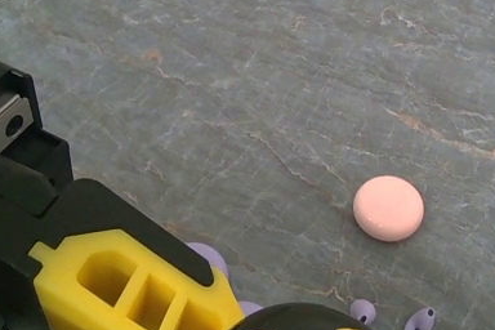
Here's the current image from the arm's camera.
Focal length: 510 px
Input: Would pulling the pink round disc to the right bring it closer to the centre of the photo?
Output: no
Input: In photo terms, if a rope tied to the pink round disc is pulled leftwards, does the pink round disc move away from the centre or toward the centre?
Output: toward the centre
